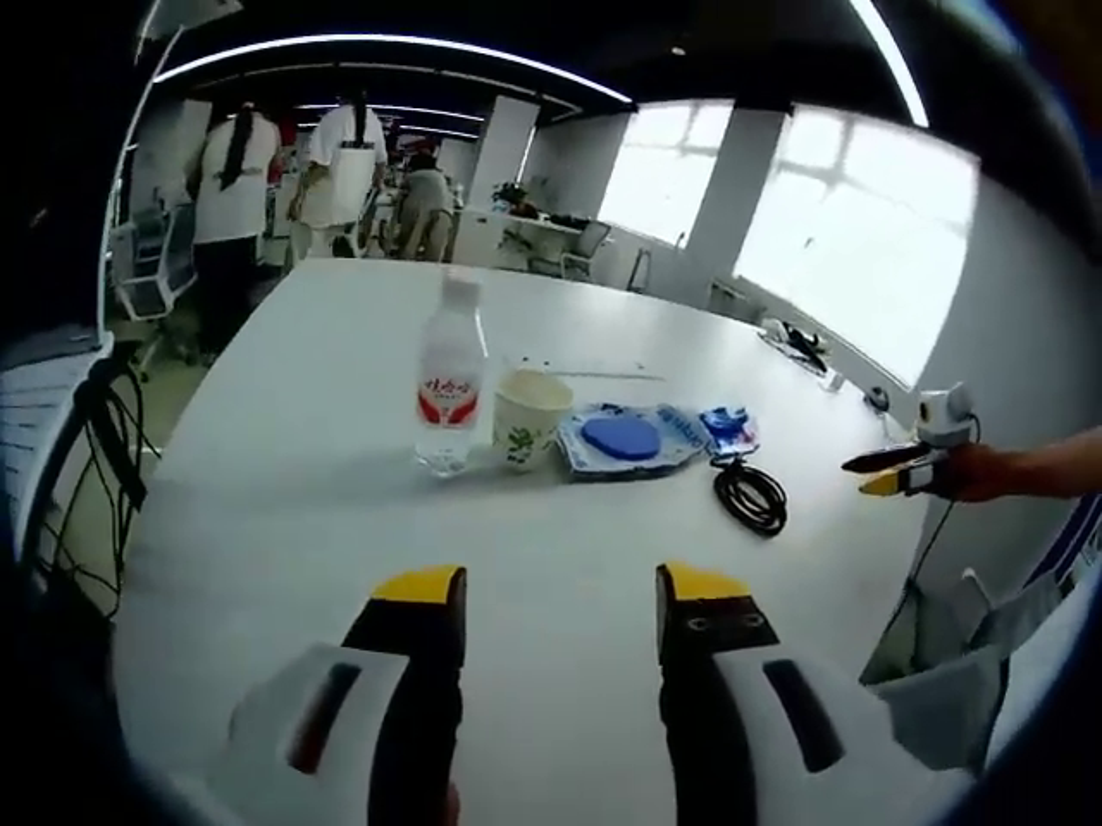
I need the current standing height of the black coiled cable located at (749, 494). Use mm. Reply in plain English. It's 15 millimeters tall.
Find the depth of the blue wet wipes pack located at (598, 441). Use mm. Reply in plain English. Approximately 406 millimeters.
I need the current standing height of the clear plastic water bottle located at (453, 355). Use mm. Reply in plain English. Its top is 165 millimeters up.
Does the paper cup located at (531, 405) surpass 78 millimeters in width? No
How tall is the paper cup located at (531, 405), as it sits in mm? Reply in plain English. It stands 82 millimeters high.
